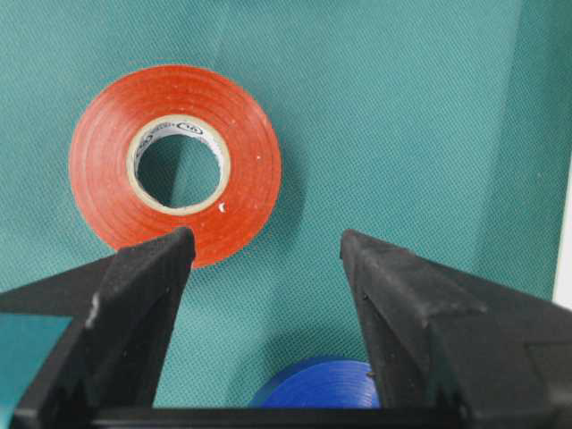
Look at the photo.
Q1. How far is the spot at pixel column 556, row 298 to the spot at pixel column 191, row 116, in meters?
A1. approx 0.145 meters

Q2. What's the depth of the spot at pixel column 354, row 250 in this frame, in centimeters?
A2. Estimated at 14.7 centimeters.

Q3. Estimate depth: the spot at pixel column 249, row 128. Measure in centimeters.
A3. 21.2 centimeters or so.

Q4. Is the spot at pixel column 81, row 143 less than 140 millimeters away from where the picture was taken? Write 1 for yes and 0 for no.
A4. 0

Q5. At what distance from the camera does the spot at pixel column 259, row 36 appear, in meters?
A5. Close to 0.237 meters.

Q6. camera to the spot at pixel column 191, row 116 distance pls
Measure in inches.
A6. Around 8.3 inches.

